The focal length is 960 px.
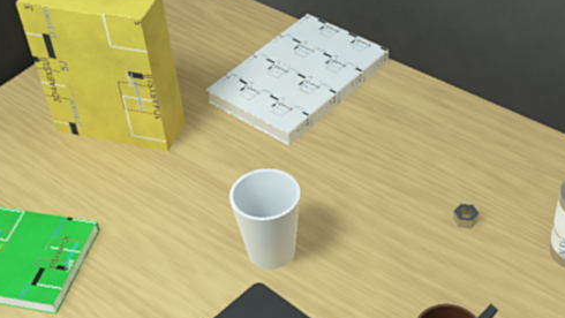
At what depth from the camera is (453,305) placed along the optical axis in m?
0.935

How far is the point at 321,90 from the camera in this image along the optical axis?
1.270m

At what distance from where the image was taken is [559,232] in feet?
3.385

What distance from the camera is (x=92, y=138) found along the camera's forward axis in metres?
1.265

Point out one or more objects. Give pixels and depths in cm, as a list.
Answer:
- box (104, 61): 115.7 cm
- book (5, 256): 110.3 cm

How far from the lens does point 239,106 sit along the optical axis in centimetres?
125.8

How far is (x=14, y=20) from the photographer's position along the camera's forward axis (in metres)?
1.350

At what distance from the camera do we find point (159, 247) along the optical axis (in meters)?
1.119

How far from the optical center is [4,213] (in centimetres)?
115.3
